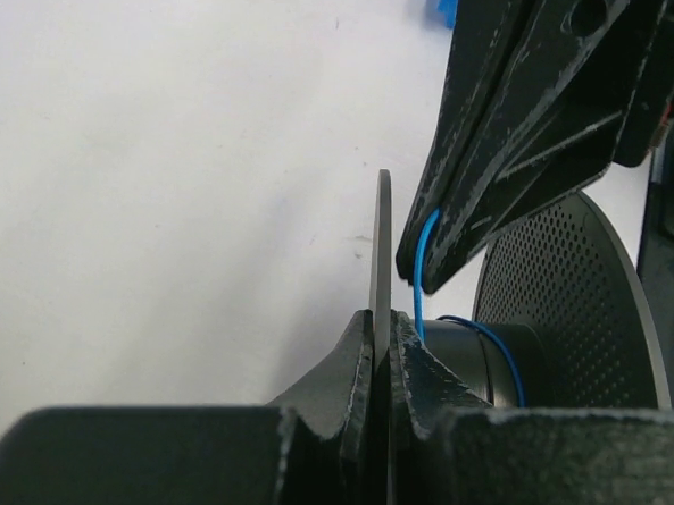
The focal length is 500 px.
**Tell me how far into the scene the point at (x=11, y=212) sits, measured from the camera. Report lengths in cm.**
35cm

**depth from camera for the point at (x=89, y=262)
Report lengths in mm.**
347mm

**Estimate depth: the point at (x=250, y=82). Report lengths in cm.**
44cm

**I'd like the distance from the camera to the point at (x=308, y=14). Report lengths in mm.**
484mm

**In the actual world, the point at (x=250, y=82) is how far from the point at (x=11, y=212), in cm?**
20cm

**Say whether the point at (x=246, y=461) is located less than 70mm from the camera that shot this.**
yes

